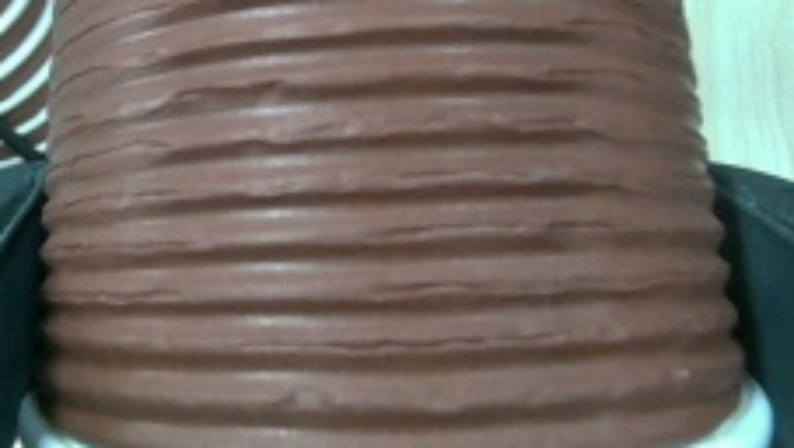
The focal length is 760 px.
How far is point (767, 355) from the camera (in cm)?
7.5
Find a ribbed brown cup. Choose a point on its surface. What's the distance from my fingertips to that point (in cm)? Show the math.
Where the fingertips would meet: at (372, 195), depth ≈ 11.4 cm
Ribbed brown cup: at (386, 271), depth ≈ 5.9 cm
Ahead = object depth − fingertip depth = 5.9 − 11.4 = -5.5 cm
Right of the fingertips ≈ -0.3 cm
Down from the fingertips ≈ 0.2 cm
Straight-line distance = √(ahead² + right² + down²) = √((-5.5)² + (-0.3)² + 0.2²) = 5.5 cm
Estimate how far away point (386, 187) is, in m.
0.060
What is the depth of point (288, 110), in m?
0.062
